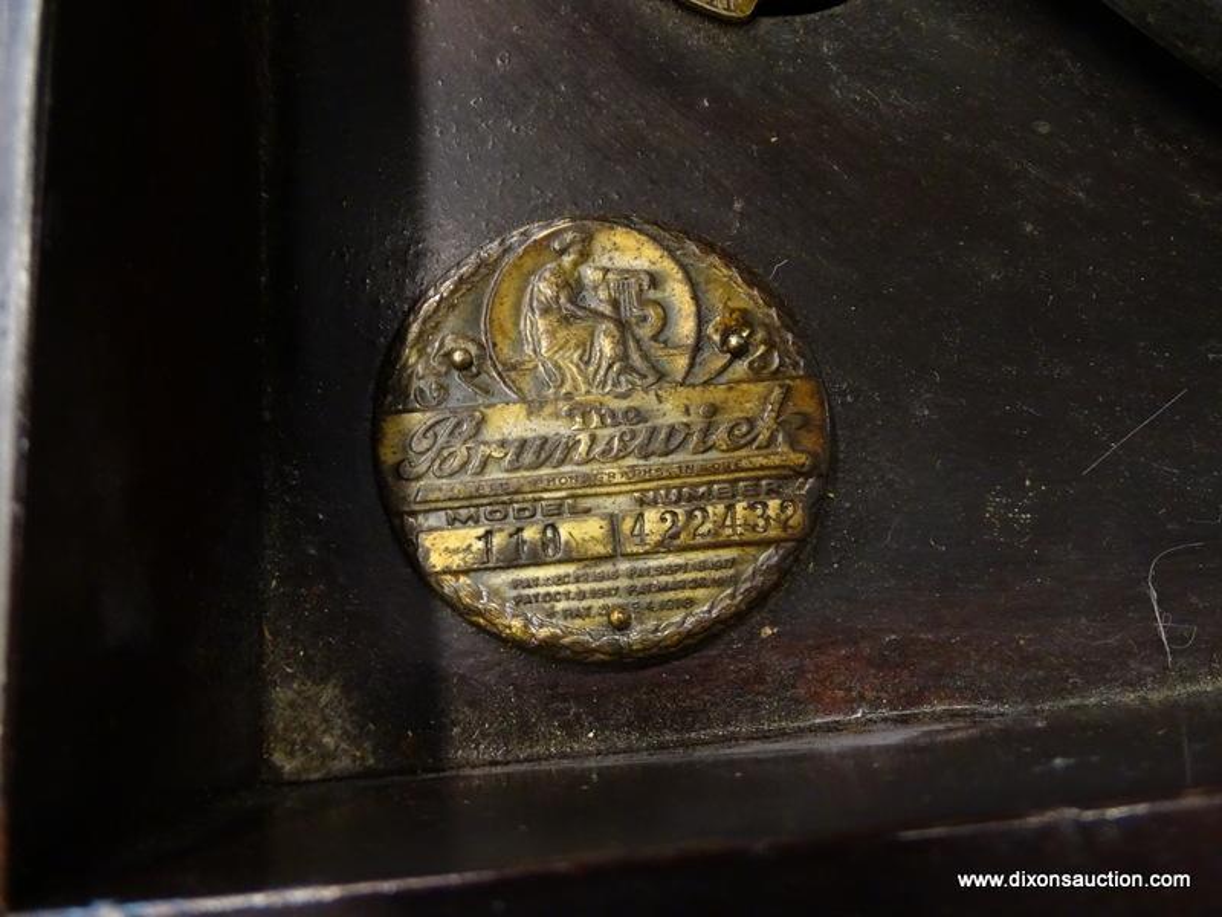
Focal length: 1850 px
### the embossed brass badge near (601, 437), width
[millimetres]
Measured across, the embossed brass badge near (601, 437) comes to 56 mm.

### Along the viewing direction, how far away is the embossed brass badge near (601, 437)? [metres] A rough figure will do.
The embossed brass badge near (601, 437) is at a depth of 0.23 m.

